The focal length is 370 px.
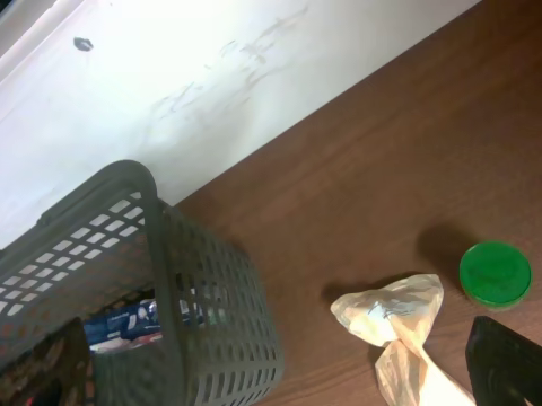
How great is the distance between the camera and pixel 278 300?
0.57m

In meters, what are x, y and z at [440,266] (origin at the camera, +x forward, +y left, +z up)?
(0.471, -0.222, -0.083)

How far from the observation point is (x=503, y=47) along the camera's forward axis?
0.53m

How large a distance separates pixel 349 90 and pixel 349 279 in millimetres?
326

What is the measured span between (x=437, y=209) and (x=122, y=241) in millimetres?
444

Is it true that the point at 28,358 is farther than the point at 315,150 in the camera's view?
No

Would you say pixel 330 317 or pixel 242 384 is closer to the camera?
pixel 242 384

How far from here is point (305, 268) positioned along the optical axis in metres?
0.56

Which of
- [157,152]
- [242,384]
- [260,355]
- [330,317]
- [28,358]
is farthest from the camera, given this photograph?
[157,152]

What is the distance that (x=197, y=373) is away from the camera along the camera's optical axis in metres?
0.31

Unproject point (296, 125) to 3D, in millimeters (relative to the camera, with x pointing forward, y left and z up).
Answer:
(668, -47, 141)

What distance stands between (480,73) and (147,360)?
0.70 m

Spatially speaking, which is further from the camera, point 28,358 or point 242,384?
point 242,384

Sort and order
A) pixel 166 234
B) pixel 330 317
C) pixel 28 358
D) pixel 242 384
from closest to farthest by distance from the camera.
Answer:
pixel 28 358 < pixel 166 234 < pixel 242 384 < pixel 330 317

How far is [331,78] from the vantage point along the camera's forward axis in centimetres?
60.6

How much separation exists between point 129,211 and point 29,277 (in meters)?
0.20

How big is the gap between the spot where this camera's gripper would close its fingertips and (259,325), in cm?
41.9

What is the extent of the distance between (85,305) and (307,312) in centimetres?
39.3

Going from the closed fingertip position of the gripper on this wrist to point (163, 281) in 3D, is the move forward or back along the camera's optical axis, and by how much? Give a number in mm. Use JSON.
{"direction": "forward", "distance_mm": 232}

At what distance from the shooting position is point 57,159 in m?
0.57

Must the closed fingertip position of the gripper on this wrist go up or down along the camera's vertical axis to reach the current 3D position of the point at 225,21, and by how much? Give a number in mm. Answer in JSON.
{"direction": "up", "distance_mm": 269}

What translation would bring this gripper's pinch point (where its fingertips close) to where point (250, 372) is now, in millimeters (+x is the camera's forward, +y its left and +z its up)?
(320, 26, -158)

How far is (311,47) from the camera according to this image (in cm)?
54.5

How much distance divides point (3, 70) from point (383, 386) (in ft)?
1.96

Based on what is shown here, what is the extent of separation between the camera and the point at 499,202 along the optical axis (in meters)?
0.46

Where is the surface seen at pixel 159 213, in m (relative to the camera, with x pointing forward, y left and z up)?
(0.374, 0.112, -0.011)

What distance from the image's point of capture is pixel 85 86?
48.6 centimetres
